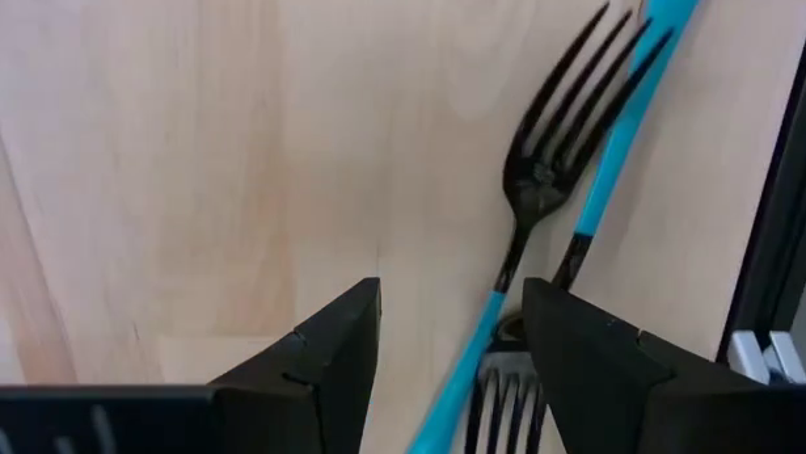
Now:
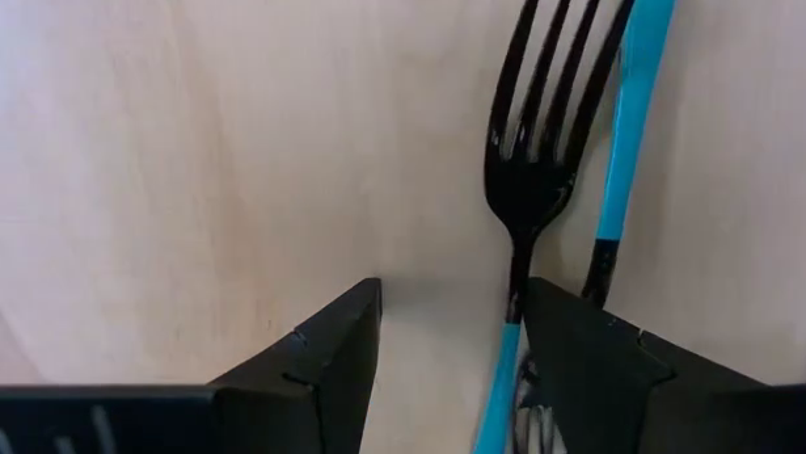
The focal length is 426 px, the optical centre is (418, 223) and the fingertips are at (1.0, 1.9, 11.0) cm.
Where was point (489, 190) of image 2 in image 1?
[506, 179]
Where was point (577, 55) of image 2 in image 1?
[601, 89]
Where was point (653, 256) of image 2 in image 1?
[617, 252]
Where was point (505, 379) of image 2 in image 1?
[480, 343]
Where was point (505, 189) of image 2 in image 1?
[519, 183]
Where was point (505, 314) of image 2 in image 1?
[494, 284]
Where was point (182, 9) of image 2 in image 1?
out of view
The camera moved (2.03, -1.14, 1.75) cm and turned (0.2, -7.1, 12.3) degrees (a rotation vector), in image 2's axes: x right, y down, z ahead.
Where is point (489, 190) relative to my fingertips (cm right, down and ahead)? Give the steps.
Same point in image 1: (506, 179)
Lens distortion: small
Corrected for the turn = (506, 179) rotated by (-0.2, 7.1, -12.3) degrees = (551, 155)
Disparity in x = 551 - 489 = 62 px
Pixels from centre = 551 - 418 = 133 px
Depth = (focal length * move right - pixels from centre * move ahead) / disparity = (426 * 2.03 - 133 * 1.75) / 62 = (864.78 - 232.75) / 62 = 632.03 / 62 = 10.2 cm
Right of the camera = (x - centre x) * depth / focal length = (489 - 418) * 10.2 / 426 = 1.7 cm
Down from the camera = (y - centre y) * depth / focal length = (190 - 223) * 10.2 / 426 = -0.8 cm
From the fingertips = (right, down, depth) - fingertips = (1.7, -0.8, 10.2) - (1.0, 1.9, 11.0) = (0.7, -2.7, -0.8) cm
If I closed now, would that point be between the fingertips? no
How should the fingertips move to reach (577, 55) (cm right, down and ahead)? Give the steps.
Same point in image 1: (601, 89)
Lens distortion: small
Corrected for the turn = (601, 89) rotated by (-0.2, 7.1, -12.3) degrees = (631, 39)
Disparity in x = 631 - 577 = 54 px
Pixels from centre = 631 - 418 = 213 px
Depth = (focal length * move right - pixels from centre * move ahead) / disparity = (426 * 2.03 - 213 * 1.75) / 54 = (864.78 - 372.75) / 54 = 492.03 / 54 = 9.1 cm
Right of the camera = (x - centre x) * depth / focal length = (577 - 418) * 9.1 / 426 = 3.4 cm
Down from the camera = (y - centre y) * depth / focal length = (55 - 223) * 9.1 / 426 = -3.6 cm
From the fingertips = (right, down, depth) - fingertips = (3.4, -3.6, 9.1) - (1.0, 1.9, 11.0) = (2.4, -5.5, -1.9) cm
If I closed now, would that point be between the fingertips? no
